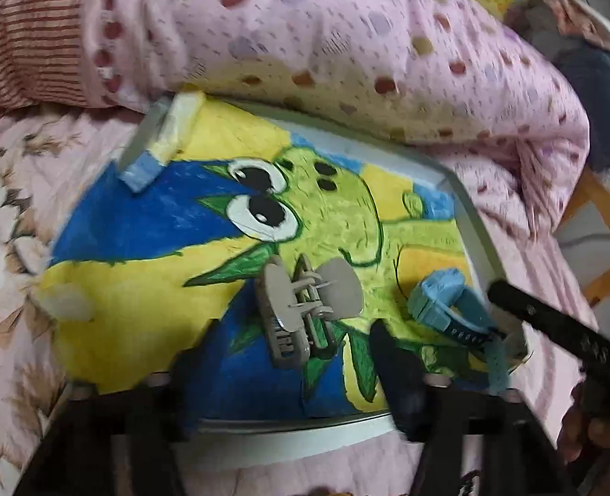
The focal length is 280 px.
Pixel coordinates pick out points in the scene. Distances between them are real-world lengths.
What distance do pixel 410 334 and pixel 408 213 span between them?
0.14 m

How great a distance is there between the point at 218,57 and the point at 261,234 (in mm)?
142

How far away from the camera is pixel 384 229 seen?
25.5 cm

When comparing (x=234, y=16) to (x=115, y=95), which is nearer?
(x=234, y=16)

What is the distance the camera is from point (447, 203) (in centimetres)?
32.1

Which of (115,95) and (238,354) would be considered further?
(115,95)

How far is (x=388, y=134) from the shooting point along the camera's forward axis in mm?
278

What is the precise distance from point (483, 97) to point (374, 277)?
206 mm

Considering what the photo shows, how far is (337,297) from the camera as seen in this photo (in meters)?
0.14

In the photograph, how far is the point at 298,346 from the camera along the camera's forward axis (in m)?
0.13

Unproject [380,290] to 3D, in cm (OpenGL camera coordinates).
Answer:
(6.0, -3.3, -21.3)

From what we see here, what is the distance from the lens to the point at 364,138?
28.3 centimetres

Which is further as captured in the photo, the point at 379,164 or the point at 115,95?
the point at 379,164

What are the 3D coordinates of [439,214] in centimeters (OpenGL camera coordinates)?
(16.2, 4.1, -30.9)

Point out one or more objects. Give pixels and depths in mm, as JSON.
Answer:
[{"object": "shallow white tray", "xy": [472, 215], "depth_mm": 298}]

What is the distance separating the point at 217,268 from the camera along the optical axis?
17.3cm

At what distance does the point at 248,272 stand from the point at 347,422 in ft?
0.36

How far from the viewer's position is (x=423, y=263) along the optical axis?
0.25 metres
